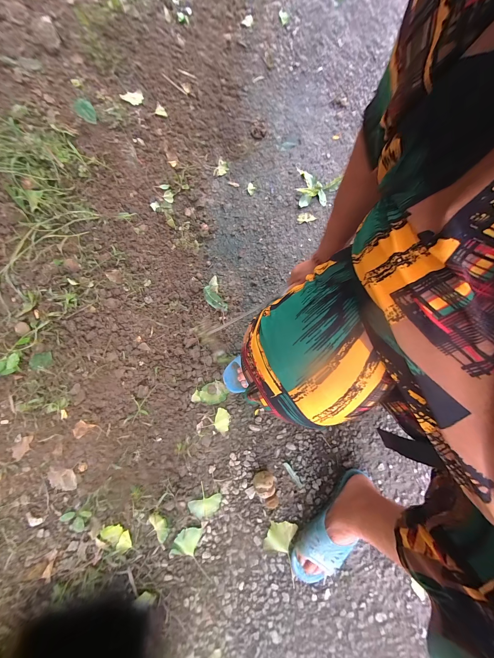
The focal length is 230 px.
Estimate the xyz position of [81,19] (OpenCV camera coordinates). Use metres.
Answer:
(-0.506, -0.951, 0.723)

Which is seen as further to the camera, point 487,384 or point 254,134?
point 254,134

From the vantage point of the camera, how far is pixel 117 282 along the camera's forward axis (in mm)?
582

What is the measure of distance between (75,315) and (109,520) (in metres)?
0.447

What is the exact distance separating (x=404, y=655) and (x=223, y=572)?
0.382m

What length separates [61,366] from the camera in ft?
1.680

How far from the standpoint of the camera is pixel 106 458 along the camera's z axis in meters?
0.520

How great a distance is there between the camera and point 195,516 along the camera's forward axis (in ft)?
1.653

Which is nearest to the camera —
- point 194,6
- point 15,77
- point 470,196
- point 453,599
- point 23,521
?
point 470,196

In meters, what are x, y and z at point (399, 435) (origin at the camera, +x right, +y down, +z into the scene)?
(0.200, 0.140, 0.302)

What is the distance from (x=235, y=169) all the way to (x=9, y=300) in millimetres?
712

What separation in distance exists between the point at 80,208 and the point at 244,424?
2.207 ft

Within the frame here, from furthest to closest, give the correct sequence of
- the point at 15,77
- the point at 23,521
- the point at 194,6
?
the point at 194,6 > the point at 15,77 > the point at 23,521

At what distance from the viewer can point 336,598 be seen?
0.467 metres

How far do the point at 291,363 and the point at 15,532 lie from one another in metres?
0.655

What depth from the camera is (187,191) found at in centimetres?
71.3

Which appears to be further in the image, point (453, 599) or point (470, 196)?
point (453, 599)

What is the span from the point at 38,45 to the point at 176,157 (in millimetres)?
445

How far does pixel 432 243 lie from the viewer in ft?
0.438

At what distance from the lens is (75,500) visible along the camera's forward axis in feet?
1.578

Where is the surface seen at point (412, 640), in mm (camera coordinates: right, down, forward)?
(329, 617, 453)

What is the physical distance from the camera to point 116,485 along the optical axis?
0.511 meters

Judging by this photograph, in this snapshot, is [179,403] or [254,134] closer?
[179,403]
